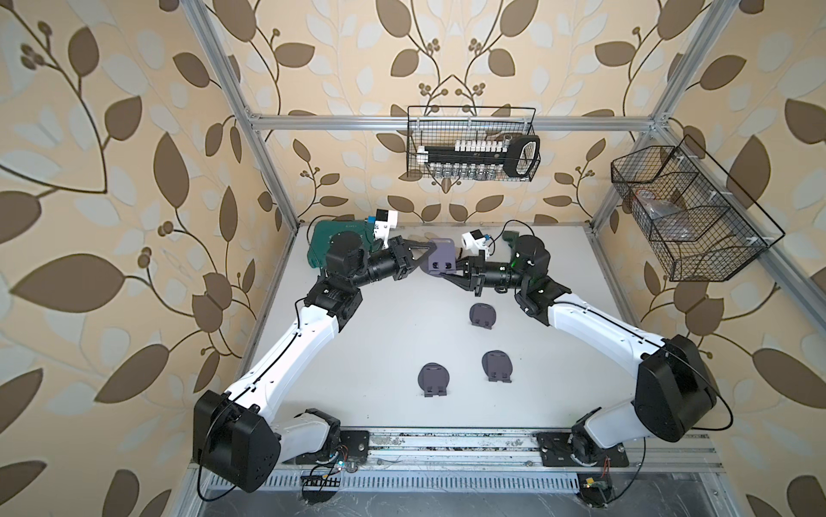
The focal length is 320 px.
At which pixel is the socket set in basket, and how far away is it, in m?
(516, 155), 0.847 m
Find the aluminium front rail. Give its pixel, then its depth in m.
(385, 451), 0.769 m
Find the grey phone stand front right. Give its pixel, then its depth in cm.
(496, 364), 88.0 cm
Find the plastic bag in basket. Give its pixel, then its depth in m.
(671, 221), 0.713 m
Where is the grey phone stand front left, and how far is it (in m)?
(433, 378), 0.855 m
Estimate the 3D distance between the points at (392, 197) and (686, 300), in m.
0.955
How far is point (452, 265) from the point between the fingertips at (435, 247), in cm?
5.3
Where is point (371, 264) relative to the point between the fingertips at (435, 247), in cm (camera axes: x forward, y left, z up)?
-6.8, 12.5, -3.5
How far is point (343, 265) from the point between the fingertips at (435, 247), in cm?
21.7
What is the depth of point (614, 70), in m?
0.834
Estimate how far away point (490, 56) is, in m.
0.810
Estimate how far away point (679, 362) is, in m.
0.438
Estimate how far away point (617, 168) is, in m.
0.864
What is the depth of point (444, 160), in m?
0.870
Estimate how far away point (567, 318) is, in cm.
56.4
